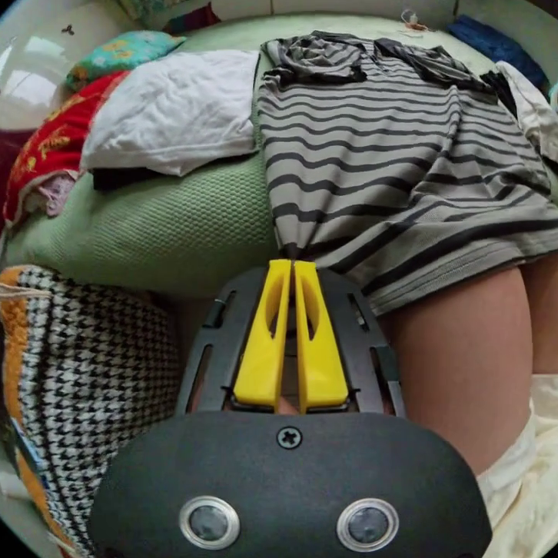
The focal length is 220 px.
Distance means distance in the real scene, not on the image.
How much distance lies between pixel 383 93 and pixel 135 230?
1.725 ft

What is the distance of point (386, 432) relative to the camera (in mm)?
46

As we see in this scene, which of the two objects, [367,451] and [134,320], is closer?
[367,451]

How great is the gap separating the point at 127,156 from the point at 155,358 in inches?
22.12

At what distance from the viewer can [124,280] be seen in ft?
1.15

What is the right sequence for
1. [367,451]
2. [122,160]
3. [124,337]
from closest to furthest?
[367,451]
[122,160]
[124,337]

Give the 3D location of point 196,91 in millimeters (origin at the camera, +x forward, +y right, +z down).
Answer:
(302, -165, -355)

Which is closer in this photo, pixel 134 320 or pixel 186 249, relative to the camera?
pixel 186 249

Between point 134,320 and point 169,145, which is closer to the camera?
point 169,145

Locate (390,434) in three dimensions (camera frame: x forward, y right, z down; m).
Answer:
(0.045, 0.030, 0.043)

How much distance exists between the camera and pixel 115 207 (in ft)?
1.05

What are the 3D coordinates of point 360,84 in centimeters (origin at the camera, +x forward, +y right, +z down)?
(32.7, 16.7, -41.7)

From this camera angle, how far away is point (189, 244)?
31.2 cm

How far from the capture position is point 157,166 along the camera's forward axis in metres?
0.30

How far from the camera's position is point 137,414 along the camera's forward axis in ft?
1.52

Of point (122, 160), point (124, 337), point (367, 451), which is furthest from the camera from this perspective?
point (124, 337)

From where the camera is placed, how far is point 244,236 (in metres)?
0.30

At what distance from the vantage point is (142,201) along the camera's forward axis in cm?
31.8

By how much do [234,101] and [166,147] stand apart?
147 millimetres

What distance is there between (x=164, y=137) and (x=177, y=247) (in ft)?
0.64

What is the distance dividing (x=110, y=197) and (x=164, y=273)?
0.20 m

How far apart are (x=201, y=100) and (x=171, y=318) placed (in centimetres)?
69.2

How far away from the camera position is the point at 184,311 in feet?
2.59
